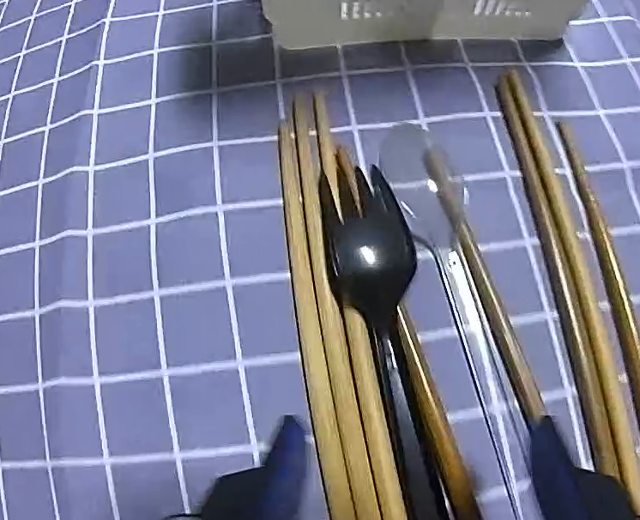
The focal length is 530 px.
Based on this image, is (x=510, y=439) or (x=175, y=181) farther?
(x=175, y=181)

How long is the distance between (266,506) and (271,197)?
0.137 m

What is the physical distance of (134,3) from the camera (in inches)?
9.73

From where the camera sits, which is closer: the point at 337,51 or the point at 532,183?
the point at 532,183

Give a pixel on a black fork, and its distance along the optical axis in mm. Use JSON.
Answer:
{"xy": [375, 262], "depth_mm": 173}

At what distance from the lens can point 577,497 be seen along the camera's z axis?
7.8cm

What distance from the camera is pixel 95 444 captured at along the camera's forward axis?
175 mm

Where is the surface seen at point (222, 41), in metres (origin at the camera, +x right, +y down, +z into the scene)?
(-0.049, -0.102, 0.232)

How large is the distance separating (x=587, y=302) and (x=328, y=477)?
0.376ft

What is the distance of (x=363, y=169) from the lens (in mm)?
205

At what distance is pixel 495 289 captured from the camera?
184 millimetres

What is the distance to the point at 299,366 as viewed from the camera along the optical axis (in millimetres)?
181

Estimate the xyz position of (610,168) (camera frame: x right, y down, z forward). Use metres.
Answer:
(0.124, -0.042, 0.202)

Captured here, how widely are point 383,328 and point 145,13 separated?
20.1 centimetres

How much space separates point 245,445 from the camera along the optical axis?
173 millimetres

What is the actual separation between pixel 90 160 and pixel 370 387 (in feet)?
0.500

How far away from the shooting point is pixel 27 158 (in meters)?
0.218

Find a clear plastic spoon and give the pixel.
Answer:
(416, 170)

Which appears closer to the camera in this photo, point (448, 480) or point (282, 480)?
point (282, 480)
